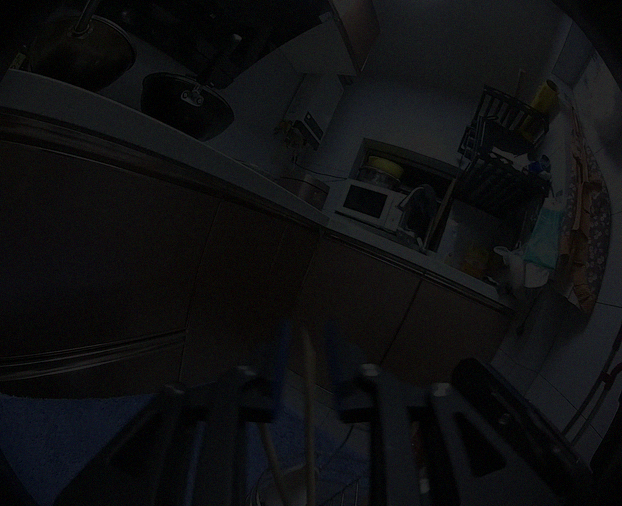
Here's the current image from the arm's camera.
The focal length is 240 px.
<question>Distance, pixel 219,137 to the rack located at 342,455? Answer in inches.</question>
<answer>46.9</answer>
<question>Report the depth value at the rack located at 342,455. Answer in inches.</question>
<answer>9.6</answer>
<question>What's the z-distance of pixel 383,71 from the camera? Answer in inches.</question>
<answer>54.7</answer>
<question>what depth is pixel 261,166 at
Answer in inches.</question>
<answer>50.6</answer>
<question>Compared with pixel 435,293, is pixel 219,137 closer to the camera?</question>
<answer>Nope</answer>
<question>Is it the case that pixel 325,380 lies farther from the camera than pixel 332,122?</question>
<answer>Nope</answer>
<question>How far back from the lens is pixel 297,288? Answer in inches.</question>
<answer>38.9</answer>
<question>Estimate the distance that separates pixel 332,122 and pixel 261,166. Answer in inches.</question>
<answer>27.1</answer>
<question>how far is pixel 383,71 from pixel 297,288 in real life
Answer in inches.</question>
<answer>70.8</answer>
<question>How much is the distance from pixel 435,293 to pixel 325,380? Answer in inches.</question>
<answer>23.7</answer>
